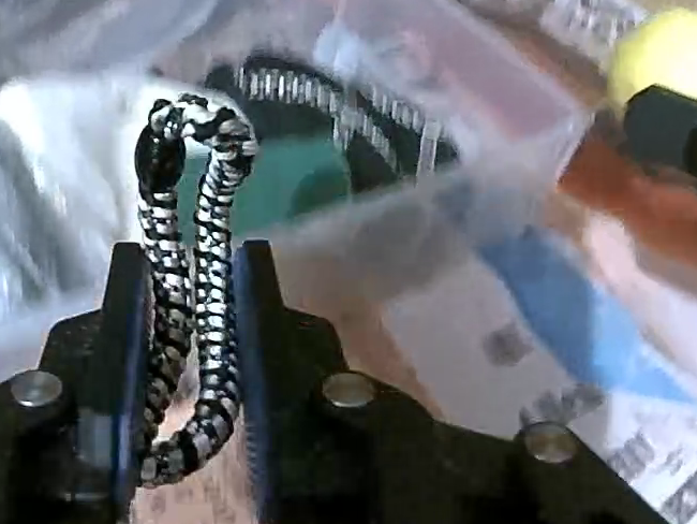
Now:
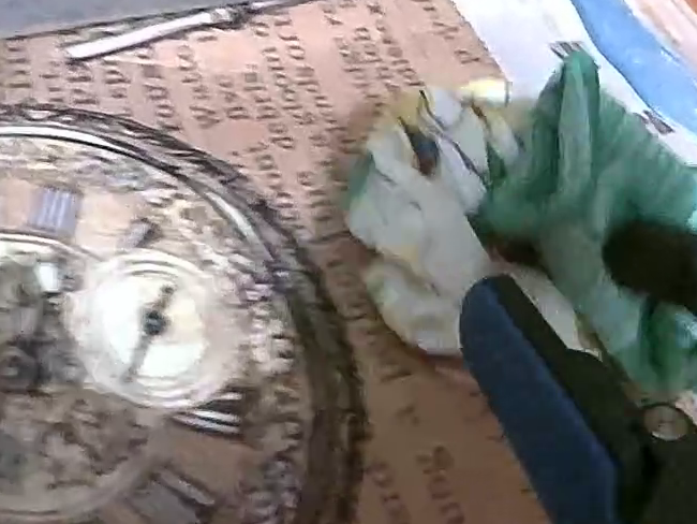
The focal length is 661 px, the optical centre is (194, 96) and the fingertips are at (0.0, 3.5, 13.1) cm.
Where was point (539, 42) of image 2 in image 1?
[470, 338]
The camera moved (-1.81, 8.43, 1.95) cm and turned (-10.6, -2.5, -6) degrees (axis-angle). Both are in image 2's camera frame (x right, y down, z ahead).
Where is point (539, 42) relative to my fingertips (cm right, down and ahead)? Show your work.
Same point in image 1: (470, 338)
Lens distortion: too large to triangulate
Estimated depth: about 21.9 cm
Right of the camera: about 12.7 cm
Down from the camera: about -2.0 cm
Offset = (right, down, depth) - fingertips = (12.7, -2.0, 21.9) - (0.0, 3.5, 13.1) = (12.7, -5.5, 8.8) cm
Between the fingers? no
